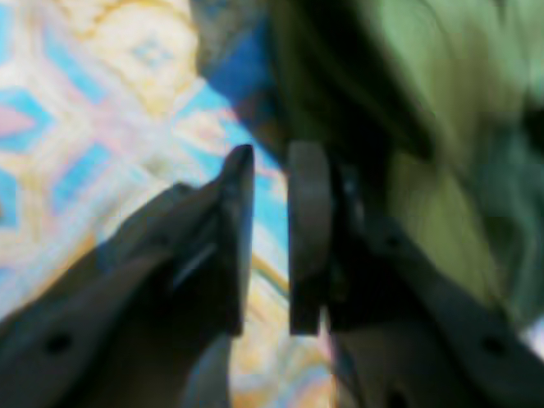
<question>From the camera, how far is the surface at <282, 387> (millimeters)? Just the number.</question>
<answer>151</answer>
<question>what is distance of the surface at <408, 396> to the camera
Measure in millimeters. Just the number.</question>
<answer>73</answer>
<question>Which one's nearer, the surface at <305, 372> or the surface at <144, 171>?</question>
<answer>surface at <144, 171></answer>
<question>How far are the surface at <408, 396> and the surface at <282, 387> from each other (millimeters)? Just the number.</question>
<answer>86</answer>
